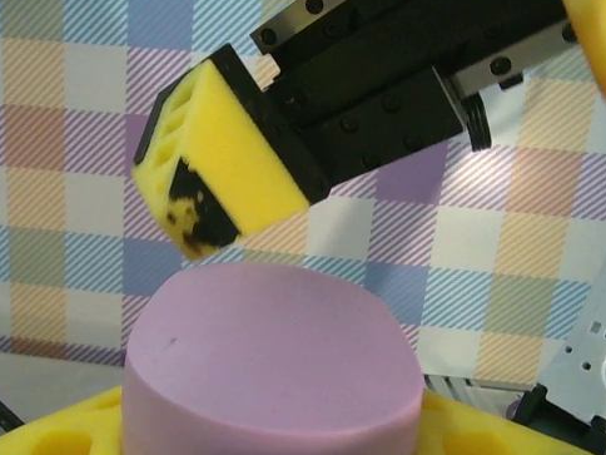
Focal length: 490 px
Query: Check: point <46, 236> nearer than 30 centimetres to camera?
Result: No.
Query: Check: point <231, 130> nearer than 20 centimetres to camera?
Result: Yes.
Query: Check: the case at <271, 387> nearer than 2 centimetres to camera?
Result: No.
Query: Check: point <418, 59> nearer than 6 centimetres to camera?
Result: No.
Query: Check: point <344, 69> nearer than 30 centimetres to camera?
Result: Yes.
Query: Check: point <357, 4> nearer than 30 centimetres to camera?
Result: Yes.
